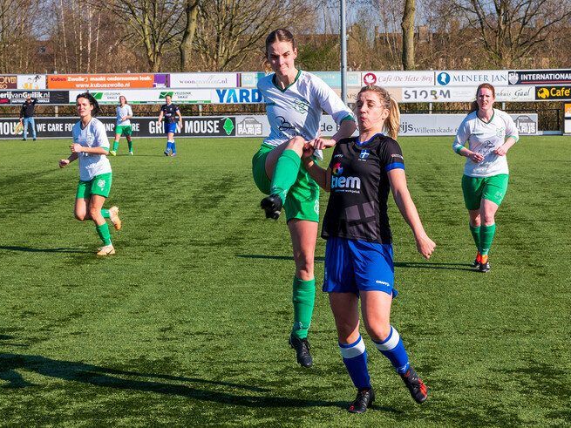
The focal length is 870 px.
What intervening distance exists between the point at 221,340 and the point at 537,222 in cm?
801

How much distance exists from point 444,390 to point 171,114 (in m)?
25.1

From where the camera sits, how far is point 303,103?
18.8ft

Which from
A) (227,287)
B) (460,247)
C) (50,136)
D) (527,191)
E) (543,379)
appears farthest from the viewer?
(50,136)

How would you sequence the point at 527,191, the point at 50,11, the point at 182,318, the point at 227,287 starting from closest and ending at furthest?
1. the point at 182,318
2. the point at 227,287
3. the point at 527,191
4. the point at 50,11

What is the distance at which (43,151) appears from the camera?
30.6m

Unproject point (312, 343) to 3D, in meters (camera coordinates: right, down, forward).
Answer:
(0.20, 0.98, 6.61)

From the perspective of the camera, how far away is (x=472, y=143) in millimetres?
9811

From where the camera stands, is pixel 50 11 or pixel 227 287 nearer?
pixel 227 287

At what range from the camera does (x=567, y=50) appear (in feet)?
204

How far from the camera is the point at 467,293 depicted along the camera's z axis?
8488 millimetres

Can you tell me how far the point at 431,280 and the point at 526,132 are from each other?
32062 millimetres

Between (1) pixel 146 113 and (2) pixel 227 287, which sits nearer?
(2) pixel 227 287

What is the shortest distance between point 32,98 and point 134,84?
480cm

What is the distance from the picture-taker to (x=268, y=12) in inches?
2138

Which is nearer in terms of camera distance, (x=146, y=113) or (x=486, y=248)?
(x=486, y=248)

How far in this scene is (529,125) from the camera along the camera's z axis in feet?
130

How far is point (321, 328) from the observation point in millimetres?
7127

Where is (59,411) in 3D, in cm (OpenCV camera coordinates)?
(-132, 116, 510)

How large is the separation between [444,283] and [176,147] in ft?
80.2

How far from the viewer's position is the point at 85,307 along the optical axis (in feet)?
26.0

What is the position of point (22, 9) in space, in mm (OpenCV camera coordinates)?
(-18785, -14617, 62223)

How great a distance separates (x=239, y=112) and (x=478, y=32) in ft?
81.8
